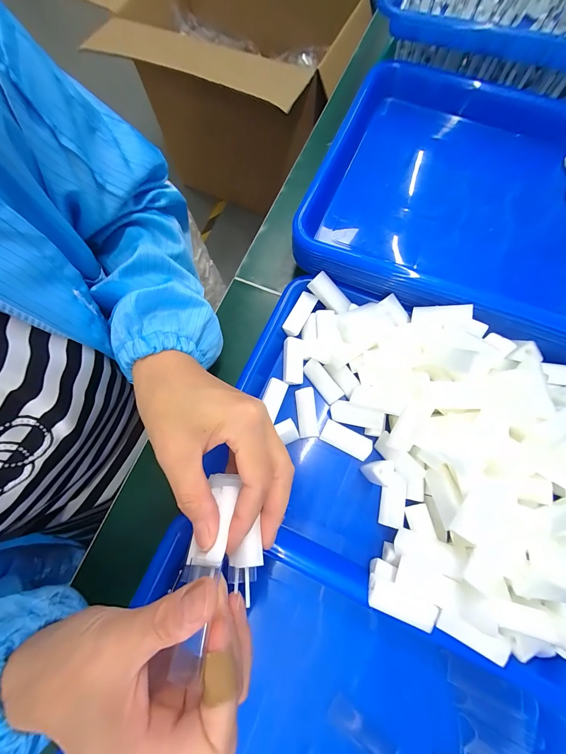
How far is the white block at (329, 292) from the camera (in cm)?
28.5
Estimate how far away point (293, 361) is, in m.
0.281
